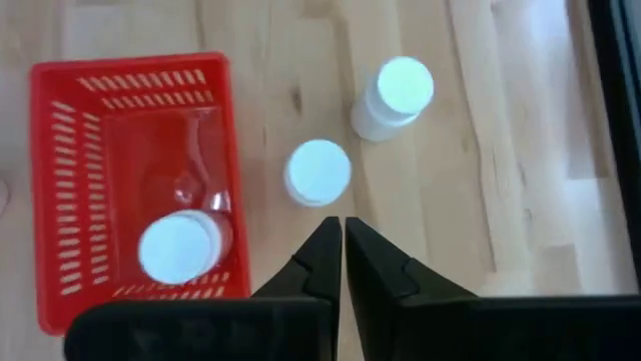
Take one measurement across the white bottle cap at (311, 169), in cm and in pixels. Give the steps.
Real span ≈ 3.5 cm
Endpoints: (292, 156), (343, 191)
Apparent span = √((343 - 292)² + (191 - 156)²) = 62 px
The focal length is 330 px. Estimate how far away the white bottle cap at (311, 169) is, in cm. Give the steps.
Distance = focal length × real span / apparent span = 330 × 3.5 / 62 = 18.6 cm
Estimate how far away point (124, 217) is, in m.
0.238
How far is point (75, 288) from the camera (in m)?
0.197
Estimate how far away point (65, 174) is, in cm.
19.8
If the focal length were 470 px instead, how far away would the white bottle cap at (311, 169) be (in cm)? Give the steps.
Distance = focal length × real span / apparent span = 470 × 3.5 / 62 = 26.5 cm
